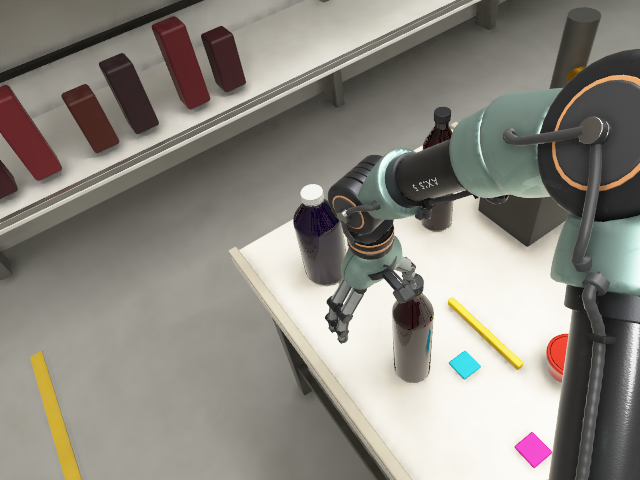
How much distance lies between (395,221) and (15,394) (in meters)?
1.70

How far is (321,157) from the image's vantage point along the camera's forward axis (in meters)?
2.70

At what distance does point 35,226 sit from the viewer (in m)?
2.49

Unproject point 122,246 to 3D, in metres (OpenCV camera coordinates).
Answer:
(-0.956, 0.031, 2.465)

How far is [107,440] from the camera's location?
1.84 metres

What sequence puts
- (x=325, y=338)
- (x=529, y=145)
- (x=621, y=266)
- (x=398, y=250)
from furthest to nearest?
(x=325, y=338), (x=398, y=250), (x=529, y=145), (x=621, y=266)

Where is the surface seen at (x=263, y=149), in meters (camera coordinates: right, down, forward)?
(-0.311, -0.498, 2.805)

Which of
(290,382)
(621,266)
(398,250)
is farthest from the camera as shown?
(290,382)

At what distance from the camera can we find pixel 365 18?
2.33 m

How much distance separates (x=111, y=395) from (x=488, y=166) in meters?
1.94

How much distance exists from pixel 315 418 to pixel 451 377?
0.90 m

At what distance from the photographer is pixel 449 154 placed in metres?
0.42

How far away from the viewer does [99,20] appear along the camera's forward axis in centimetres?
210.2

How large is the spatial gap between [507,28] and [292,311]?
2898mm

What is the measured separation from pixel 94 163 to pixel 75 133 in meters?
0.25

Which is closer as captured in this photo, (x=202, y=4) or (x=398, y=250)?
(x=398, y=250)

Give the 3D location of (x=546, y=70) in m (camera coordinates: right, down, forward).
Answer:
(1.303, -0.975, 2.932)

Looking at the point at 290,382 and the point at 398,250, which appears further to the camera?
the point at 290,382

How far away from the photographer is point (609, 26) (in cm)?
313.8

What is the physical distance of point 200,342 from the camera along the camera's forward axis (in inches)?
80.98

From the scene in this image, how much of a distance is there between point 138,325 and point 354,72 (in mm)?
1891

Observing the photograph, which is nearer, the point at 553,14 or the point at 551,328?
the point at 551,328

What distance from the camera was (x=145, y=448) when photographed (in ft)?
5.92
